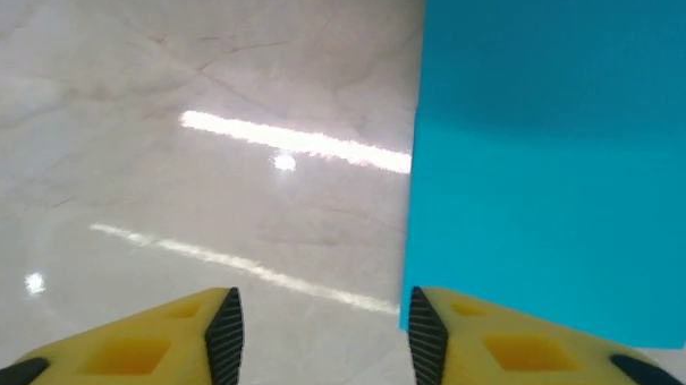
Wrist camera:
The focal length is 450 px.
Figure out whether the teal paper sheet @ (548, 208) lies left or right of the hand. Tell me briefly. Answer: Right, no doubt.
How far ahead, along the approach direction, is the teal paper sheet from the gripper fingers in millimetres? Tell me briefly. Answer: Around 46 mm forward.
